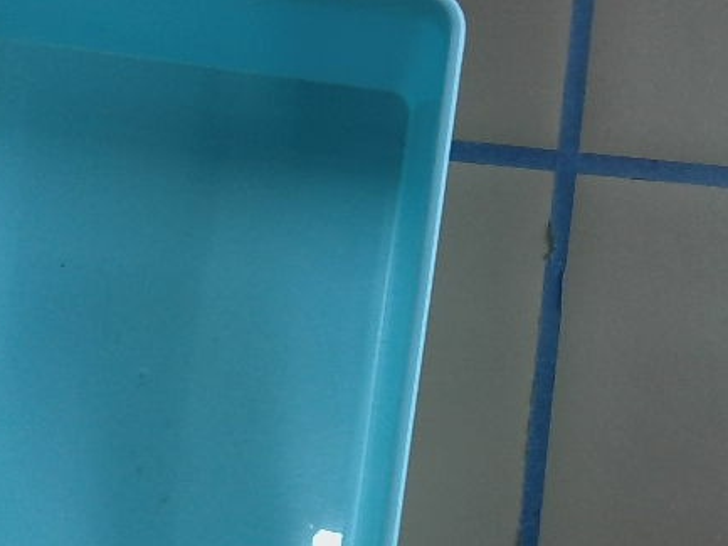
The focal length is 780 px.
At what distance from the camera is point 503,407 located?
37.8 centimetres

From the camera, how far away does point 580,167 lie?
0.384 m

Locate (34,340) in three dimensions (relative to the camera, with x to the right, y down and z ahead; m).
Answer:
(-0.160, 0.033, 0.376)

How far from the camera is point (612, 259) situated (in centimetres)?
38.2

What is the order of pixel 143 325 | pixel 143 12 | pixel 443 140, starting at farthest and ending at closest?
pixel 143 325, pixel 143 12, pixel 443 140

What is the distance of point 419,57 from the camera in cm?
32.9

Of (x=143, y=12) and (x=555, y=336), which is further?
(x=555, y=336)

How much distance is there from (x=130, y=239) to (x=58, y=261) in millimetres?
37

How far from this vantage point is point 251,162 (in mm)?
381

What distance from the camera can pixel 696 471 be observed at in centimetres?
37.7

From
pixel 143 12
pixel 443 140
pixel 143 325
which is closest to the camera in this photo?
pixel 443 140

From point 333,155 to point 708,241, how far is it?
0.187m

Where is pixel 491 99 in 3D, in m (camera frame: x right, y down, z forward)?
(0.062, -0.084, 0.385)

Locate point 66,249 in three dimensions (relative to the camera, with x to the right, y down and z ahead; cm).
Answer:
(-14.5, -1.1, 37.8)

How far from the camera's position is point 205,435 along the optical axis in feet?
1.225

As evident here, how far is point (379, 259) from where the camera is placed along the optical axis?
37.9cm

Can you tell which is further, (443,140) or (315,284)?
(315,284)

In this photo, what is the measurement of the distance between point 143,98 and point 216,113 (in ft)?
0.118

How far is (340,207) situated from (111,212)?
4.38 inches

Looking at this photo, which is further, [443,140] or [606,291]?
[606,291]

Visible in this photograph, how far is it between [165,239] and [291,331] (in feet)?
0.249

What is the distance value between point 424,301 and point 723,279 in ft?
0.619

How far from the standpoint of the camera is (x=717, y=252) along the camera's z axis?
0.382m
